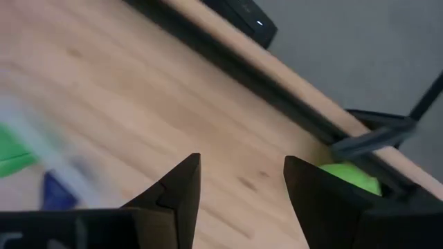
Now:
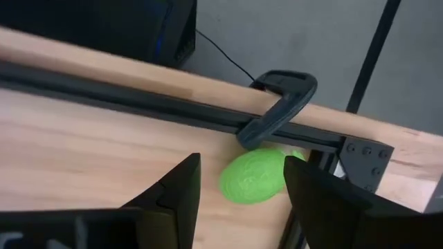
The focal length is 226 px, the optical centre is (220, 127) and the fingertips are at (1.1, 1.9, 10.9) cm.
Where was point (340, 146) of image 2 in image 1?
[410, 191]
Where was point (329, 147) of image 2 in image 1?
[399, 188]
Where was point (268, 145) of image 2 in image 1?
[350, 164]
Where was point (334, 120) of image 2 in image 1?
[407, 168]
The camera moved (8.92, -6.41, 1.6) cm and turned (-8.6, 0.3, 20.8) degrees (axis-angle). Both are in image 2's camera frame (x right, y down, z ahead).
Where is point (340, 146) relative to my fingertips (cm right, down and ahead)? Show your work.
Match in image 1: (410, 191)
Lens distortion: small
Without the rotation = (410, 191) rotated by (8.6, -0.3, -20.8) degrees = (411, 86)
Parallax in x = 411 − 340 = 71 px
Pixels from centre = 411 − 220 = 191 px
Depth = (focal length × move right − pixels from centre × move ahead) / parallax = (226 × 8.92 − 191 × 1.6) / 71 = (2015.92 − 305.6) / 71 = 1710.32 / 71 = 24.1 cm
Right of the camera = (x − centre x) × depth / focal length = (340 − 220) × 24.1 / 226 = 12.8 cm
Down from the camera = (y − centre y) × depth / focal length = (146 − 127) × 24.1 / 226 = 2.0 cm
Offset = (right, down, depth) − fingertips = (12.8, 2.0, 24.1) − (1.1, 1.9, 10.9) = (11.7, 0.1, 13.2) cm
Is that point where the fingertips would close? no
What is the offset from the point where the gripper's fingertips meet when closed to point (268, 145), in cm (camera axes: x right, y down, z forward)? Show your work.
Match in image 1: (350, 164)
Lens distortion: small
Without the rotation = (350, 164) rotated by (8.6, -0.3, -20.8) degrees = (347, 82)
Parallax in x = 347 − 268 = 79 px
Pixels from centre = 347 − 220 = 127 px
Depth = (focal length × move right − pixels from centre × move ahead) / parallax = (226 × 8.92 − 127 × 1.6) / 79 = (2015.92 − 203.2) / 79 = 1812.72 / 79 = 22.9 cm
Right of the camera = (x − centre x) × depth / focal length = (268 − 220) × 22.9 / 226 = 4.9 cm
Down from the camera = (y − centre y) × depth / focal length = (145 − 127) × 22.9 / 226 = 1.8 cm
Offset = (right, down, depth) − fingertips = (4.9, 1.8, 22.9) − (1.1, 1.9, 10.9) = (3.8, -0.1, 12.0) cm
Is that point where the fingertips would close? no
